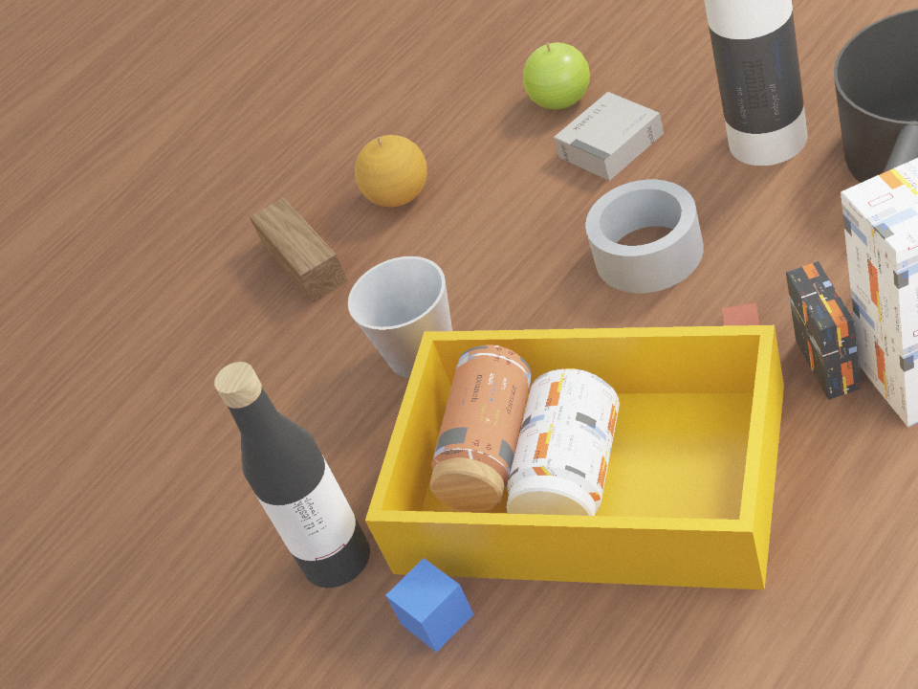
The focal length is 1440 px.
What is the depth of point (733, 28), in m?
1.282
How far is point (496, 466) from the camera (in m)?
1.129
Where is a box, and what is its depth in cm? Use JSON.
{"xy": [608, 135], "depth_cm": 144.0}
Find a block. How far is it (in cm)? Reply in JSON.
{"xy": [298, 249], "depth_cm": 143.0}
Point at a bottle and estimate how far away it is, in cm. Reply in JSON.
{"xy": [294, 483], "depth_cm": 108.9}
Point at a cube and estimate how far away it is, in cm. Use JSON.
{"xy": [429, 605], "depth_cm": 109.4}
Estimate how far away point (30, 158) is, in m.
1.749
